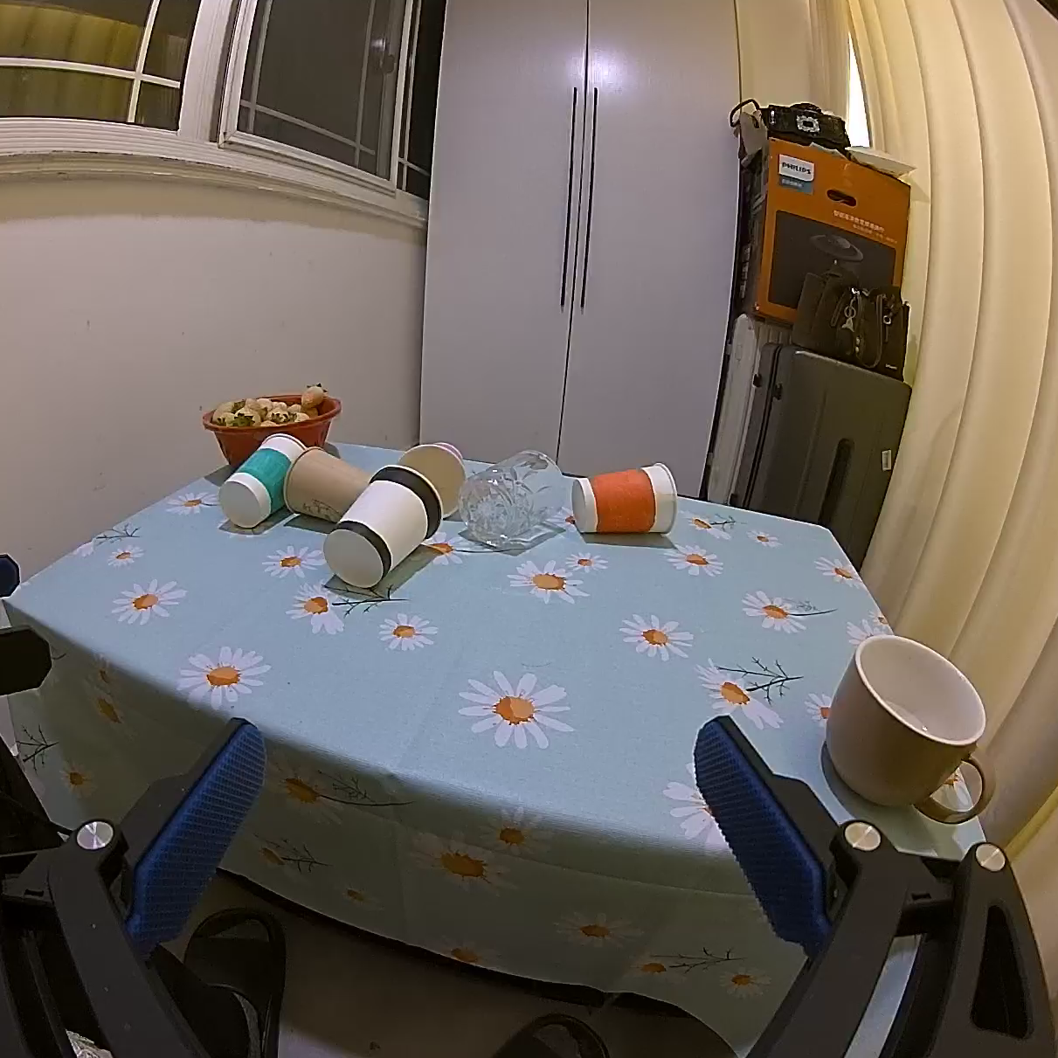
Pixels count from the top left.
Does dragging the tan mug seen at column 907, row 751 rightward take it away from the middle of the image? yes
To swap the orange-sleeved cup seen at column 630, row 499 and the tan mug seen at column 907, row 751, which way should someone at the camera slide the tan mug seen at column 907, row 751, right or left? left
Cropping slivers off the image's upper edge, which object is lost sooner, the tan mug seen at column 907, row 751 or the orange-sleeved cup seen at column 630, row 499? the orange-sleeved cup
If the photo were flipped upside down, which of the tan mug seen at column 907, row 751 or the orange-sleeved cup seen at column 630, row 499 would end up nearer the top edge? the tan mug
